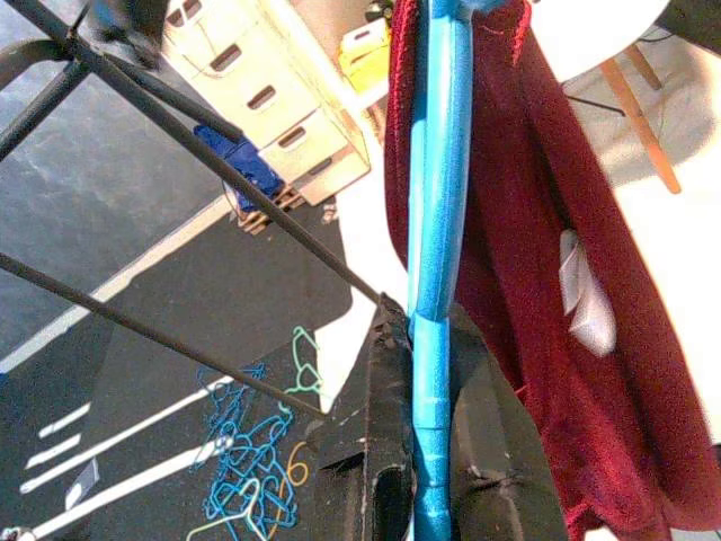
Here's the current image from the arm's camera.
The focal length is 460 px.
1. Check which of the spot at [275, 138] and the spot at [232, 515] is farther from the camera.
the spot at [275, 138]
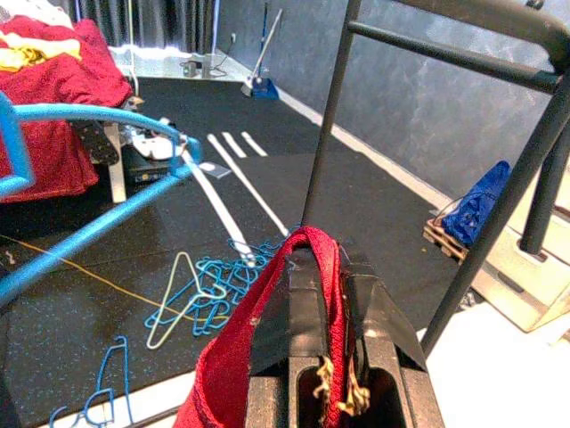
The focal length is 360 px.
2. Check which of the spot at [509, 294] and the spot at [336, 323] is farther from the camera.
the spot at [509, 294]
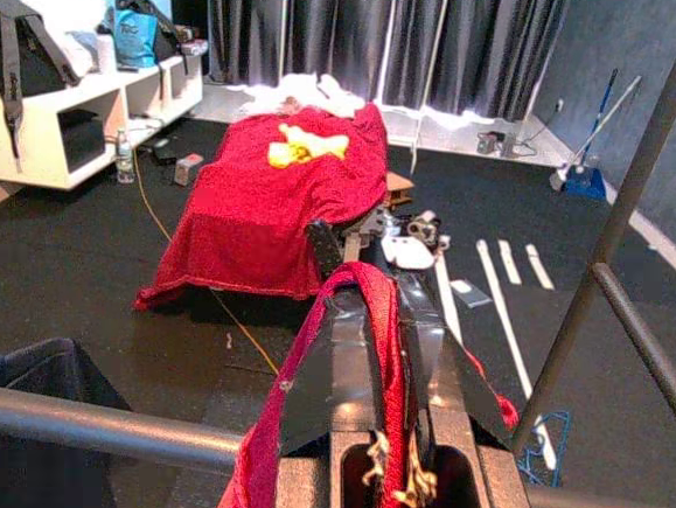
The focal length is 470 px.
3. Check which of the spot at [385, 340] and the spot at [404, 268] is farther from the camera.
the spot at [404, 268]
